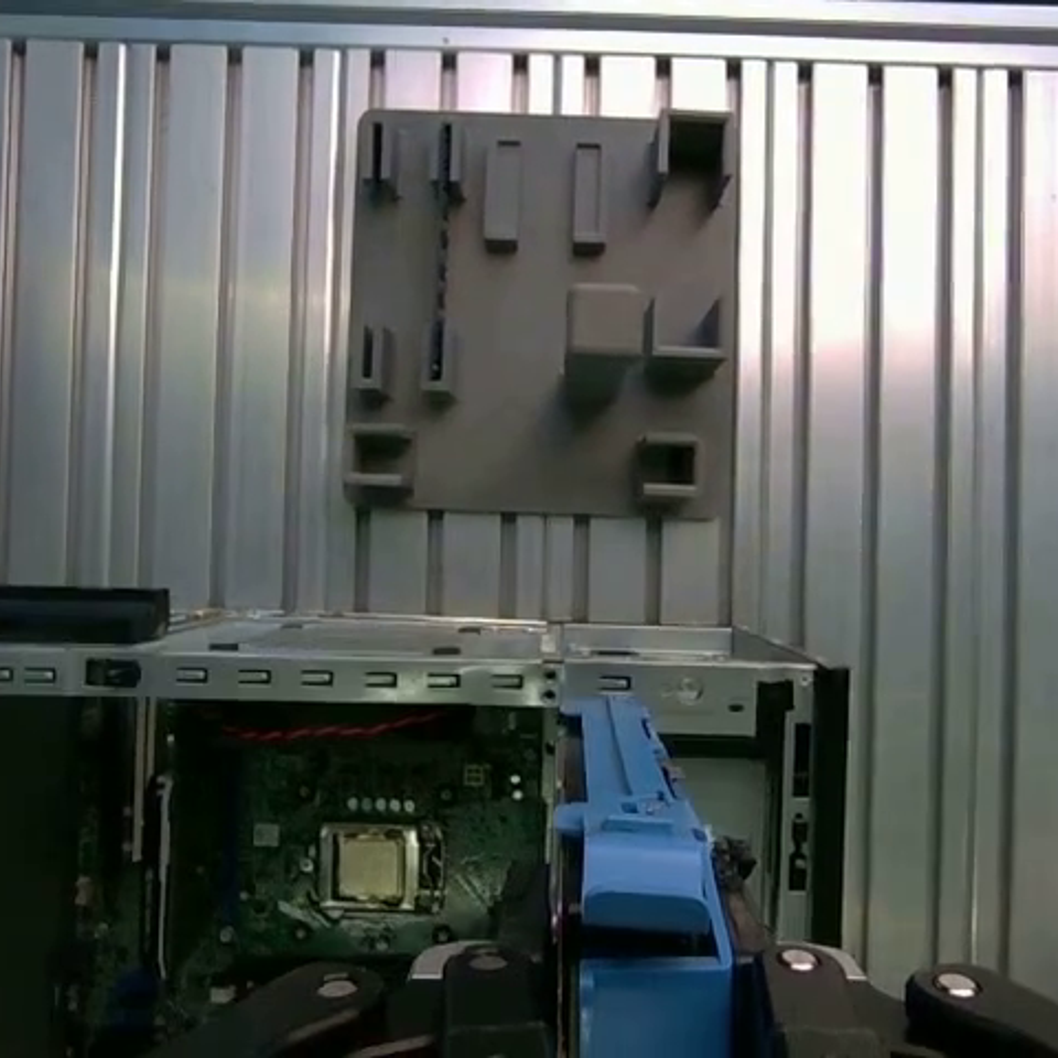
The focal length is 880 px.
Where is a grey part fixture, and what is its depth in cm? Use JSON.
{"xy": [543, 303], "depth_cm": 46.6}
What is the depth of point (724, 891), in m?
0.136
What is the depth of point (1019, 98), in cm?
48.7
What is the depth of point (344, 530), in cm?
47.2
